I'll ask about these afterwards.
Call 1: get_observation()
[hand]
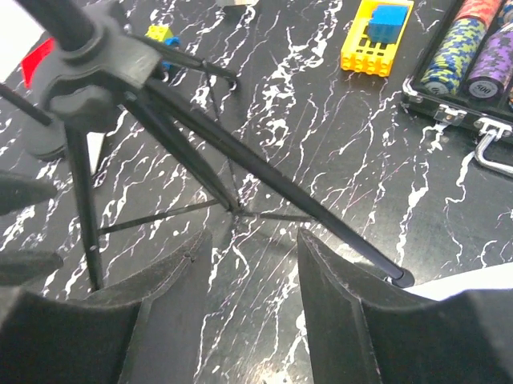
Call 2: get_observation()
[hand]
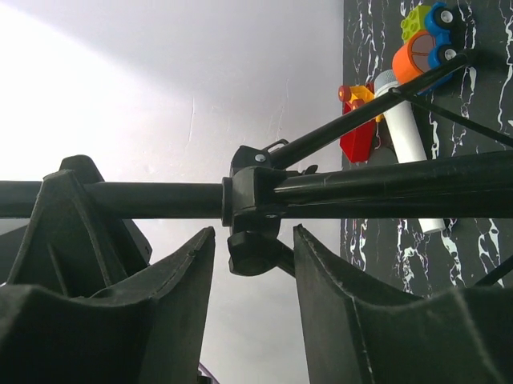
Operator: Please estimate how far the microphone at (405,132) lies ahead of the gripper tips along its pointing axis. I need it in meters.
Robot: 0.249
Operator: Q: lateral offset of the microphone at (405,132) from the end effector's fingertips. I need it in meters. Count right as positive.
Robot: 0.196
